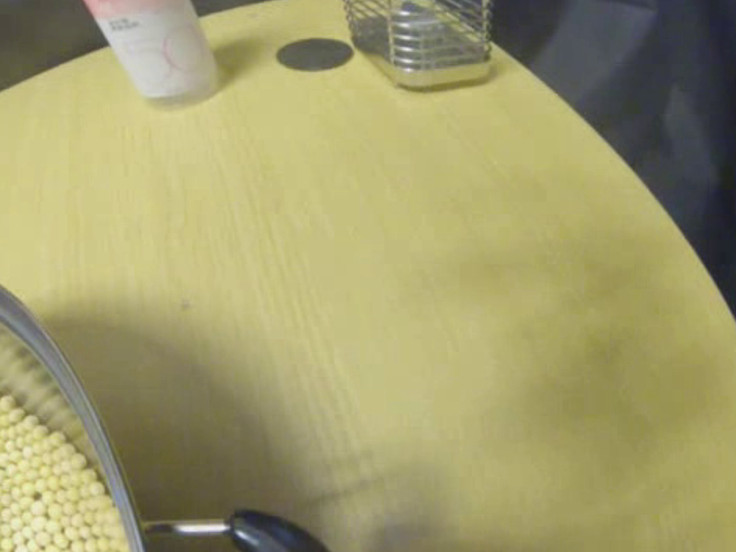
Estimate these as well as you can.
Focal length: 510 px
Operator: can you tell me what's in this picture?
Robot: a round-edged light wood table with a pot of small pale yellow balls or beans, a pink and white bottle, a dark round spot and a metal wire basket.
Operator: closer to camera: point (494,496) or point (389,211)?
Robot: Point (494,496)
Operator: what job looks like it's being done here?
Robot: it's not clear from this one shot, since nothing is being gripped or moved in view.
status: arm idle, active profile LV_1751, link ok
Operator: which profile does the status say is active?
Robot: LV_1751
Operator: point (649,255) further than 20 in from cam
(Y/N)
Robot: N
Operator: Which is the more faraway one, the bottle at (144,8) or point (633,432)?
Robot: The bottle at (144,8)
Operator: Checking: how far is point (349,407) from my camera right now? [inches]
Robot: Roughly 7.8 in
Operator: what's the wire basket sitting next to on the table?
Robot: a flat dark round disc
